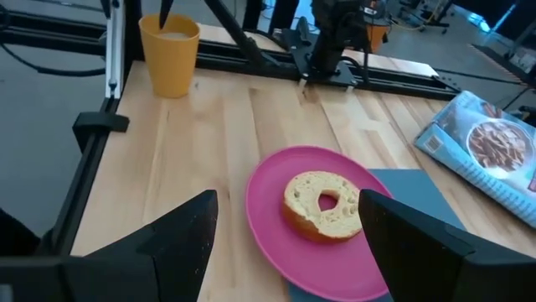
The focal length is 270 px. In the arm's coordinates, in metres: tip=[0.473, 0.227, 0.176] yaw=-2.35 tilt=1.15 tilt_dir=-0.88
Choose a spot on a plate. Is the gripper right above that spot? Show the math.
Plate: at (276, 235)
Where the gripper would land: below the picture
Error right in the picture ≈ 0.039 m
Error up in the picture ≈ 0.080 m
Picture right, in the arm's axes = (cos(yaw), sin(yaw)) = (cos(-2.35), sin(-2.35)) = (-0.703, -0.711)
Picture up, in the arm's axes = (-sin(yaw), cos(yaw)) = (0.711, -0.703)
Move = error right × picture right + error up × picture up = 0.039 × (-0.703, -0.711) + 0.080 × (0.711, -0.703) = (0.029, -0.084) m
New position = tip + move = (0.473, 0.227) + (0.029, -0.084) = (0.502, 0.143) m
Distance to move = √(0.029² + (-0.084)²) = 0.089 m
Lined up (within 0.02 m)? 0.089 ≥ 0.02, so no
